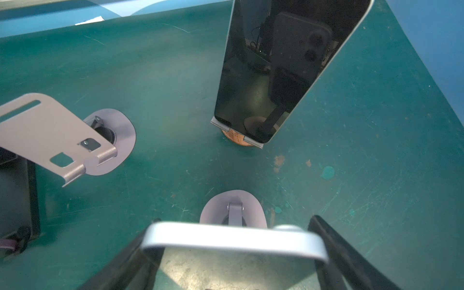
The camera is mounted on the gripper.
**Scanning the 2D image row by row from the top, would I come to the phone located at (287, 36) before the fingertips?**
Yes.

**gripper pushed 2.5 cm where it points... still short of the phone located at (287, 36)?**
Yes

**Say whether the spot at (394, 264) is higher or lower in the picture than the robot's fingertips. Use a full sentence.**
In the picture, the spot at (394, 264) appears lower than the robot's fingertips.

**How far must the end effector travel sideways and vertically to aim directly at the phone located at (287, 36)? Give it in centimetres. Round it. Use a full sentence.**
To point right at the phone located at (287, 36), I need to shift 4 cm to the right and 9 cm up.

